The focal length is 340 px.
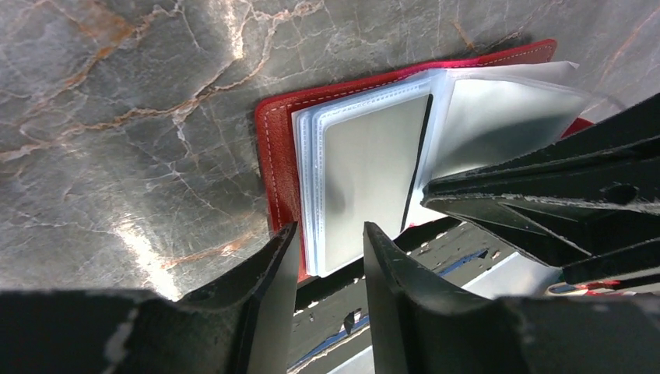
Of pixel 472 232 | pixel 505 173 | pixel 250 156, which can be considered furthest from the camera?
pixel 472 232

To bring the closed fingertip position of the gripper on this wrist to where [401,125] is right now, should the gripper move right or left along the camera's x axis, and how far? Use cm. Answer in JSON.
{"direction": "right", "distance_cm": 3.1}

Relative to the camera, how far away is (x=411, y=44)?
13.2 cm

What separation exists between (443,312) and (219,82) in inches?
3.54

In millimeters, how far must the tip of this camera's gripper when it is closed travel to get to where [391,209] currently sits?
44

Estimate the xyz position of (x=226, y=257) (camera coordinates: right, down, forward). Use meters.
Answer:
(-0.048, 0.030, 0.149)

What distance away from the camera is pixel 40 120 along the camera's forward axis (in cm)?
8.5

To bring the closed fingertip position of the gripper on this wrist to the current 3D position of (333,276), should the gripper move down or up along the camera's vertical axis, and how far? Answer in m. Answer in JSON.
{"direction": "down", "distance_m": 0.038}

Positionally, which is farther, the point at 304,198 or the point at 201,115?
the point at 304,198

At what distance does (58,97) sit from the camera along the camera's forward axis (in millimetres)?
84

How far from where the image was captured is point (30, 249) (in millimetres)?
102

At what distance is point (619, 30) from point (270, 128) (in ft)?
0.783

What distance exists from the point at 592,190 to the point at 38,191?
7.42 inches

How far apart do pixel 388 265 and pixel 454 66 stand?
98mm

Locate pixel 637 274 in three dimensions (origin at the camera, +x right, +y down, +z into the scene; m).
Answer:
(0.129, 0.037, 0.142)

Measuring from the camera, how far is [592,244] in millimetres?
156

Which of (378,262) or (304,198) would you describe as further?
(304,198)

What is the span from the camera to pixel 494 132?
174mm

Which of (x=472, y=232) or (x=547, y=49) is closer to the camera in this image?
(x=547, y=49)

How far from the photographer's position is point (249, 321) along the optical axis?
0.066 m

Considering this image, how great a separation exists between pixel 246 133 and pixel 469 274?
293 millimetres

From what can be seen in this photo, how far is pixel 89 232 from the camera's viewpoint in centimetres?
10.9

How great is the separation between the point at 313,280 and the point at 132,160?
0.134 m

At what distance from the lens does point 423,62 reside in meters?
0.141

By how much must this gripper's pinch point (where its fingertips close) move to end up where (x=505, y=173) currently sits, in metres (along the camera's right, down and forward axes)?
(0.080, -0.025, 0.005)

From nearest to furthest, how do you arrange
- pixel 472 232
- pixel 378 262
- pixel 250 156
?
pixel 378 262, pixel 250 156, pixel 472 232

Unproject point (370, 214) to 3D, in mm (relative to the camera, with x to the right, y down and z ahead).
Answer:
(18, 13, 173)
